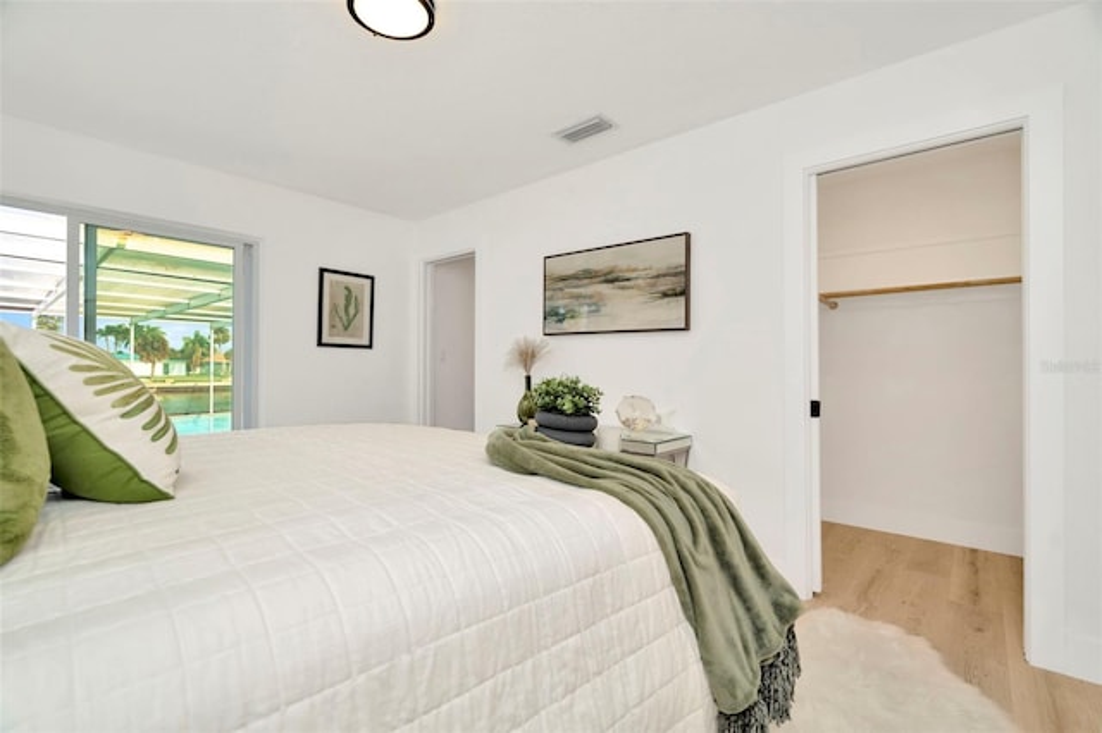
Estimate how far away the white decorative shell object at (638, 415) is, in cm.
297.5
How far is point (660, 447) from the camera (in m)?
2.751
